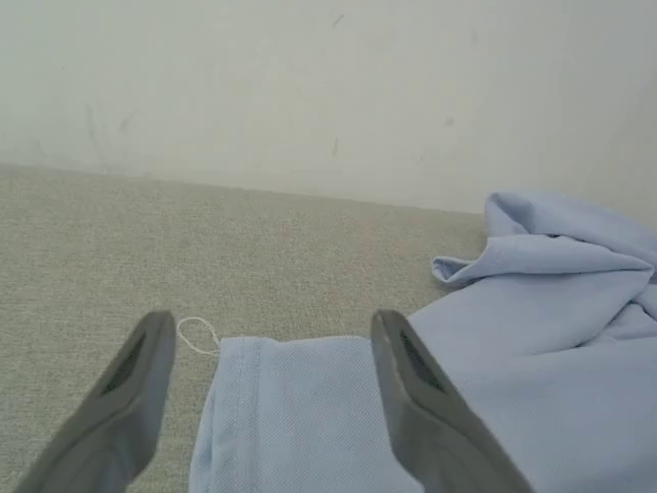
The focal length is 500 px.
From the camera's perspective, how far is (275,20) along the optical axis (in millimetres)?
493

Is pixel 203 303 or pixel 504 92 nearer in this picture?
pixel 203 303

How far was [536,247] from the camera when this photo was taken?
32.4 cm

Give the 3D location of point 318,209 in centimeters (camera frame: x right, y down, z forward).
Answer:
(-0.9, -2.9, 40.6)

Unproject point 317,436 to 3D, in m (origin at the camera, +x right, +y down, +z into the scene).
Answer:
(-0.005, 0.078, 0.206)

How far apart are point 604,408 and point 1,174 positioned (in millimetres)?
413

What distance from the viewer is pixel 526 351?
268mm

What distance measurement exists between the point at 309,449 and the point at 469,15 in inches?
18.85

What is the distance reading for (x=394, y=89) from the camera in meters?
0.558

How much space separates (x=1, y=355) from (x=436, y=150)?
511 millimetres

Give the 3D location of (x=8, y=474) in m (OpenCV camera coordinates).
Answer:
(-0.114, 0.081, 0.167)

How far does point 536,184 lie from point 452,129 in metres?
0.151

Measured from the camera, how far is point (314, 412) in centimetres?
21.5

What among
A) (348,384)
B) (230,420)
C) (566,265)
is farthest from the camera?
(566,265)

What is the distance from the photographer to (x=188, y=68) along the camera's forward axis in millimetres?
503

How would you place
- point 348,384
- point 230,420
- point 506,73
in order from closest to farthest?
1. point 230,420
2. point 348,384
3. point 506,73

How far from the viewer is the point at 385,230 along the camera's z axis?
1.288ft

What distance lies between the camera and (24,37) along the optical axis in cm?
45.7

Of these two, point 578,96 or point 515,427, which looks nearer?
point 515,427

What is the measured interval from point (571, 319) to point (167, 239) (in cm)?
24.5

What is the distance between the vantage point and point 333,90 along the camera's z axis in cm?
54.4

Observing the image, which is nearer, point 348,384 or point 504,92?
point 348,384

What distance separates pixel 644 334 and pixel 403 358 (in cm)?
26.9
